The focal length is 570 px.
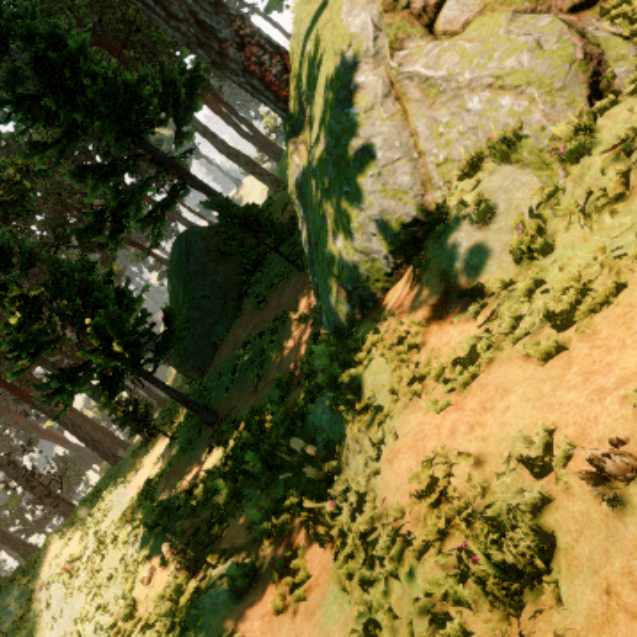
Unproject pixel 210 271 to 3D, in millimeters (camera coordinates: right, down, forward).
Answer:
(-4191, -1866, 21357)

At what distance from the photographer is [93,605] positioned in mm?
20237

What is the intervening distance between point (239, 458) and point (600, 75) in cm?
1048

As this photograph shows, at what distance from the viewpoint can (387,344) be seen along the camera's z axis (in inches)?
325

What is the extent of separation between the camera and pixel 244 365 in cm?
1720

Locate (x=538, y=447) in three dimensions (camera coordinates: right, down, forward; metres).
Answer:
(1.72, 1.00, 5.05)

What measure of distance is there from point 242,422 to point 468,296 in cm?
906

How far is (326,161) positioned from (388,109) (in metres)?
1.66

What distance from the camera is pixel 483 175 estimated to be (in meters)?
7.80

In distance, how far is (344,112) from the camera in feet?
31.8

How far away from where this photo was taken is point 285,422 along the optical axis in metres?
12.2

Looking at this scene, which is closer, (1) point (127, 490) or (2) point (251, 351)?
(2) point (251, 351)

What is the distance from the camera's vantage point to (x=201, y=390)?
18.6 m

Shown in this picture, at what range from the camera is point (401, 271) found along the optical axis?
9.46m

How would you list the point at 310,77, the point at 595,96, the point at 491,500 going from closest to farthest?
the point at 491,500, the point at 595,96, the point at 310,77

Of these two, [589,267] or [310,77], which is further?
[310,77]

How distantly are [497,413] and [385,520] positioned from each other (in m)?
1.76

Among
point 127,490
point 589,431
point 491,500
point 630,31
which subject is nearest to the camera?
point 589,431

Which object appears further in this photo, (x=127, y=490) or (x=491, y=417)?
(x=127, y=490)

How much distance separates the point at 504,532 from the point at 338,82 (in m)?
7.79

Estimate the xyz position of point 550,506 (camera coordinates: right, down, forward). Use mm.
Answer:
(1708, 1381, 4824)

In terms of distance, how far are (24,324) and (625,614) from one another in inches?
579

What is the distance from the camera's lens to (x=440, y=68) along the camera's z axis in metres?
8.45
